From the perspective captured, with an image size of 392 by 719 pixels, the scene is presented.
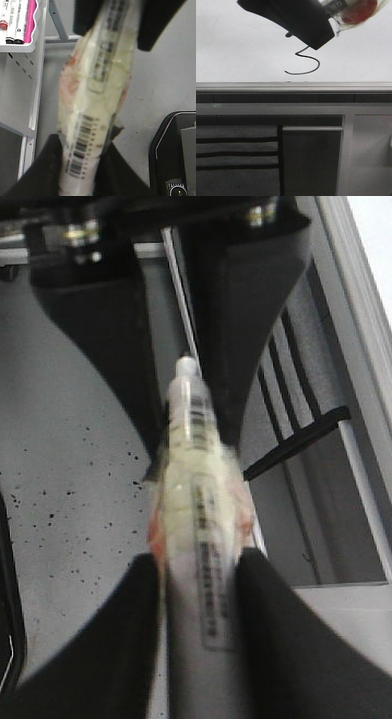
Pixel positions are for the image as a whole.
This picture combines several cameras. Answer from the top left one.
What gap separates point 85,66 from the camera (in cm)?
8.6

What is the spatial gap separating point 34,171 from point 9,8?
43.6 cm

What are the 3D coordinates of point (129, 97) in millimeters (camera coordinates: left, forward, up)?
(-125, 1098, 3)

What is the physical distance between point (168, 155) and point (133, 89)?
312 mm

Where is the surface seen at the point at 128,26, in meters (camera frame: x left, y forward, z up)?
(-0.009, 0.079, 0.021)

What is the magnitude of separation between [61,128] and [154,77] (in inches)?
41.14

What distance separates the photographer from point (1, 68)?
49.4 centimetres

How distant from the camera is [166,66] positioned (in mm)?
1124

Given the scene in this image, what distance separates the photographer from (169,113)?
1066 mm

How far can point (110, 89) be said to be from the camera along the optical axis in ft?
0.29

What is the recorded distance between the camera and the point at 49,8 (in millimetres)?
892

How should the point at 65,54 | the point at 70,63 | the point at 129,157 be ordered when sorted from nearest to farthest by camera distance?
the point at 70,63, the point at 129,157, the point at 65,54

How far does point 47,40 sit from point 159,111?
0.54 m

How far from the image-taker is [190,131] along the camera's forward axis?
2.573 ft

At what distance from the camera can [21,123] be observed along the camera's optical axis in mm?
590

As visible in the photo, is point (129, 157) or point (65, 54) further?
point (65, 54)

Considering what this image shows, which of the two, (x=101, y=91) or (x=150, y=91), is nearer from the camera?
(x=101, y=91)
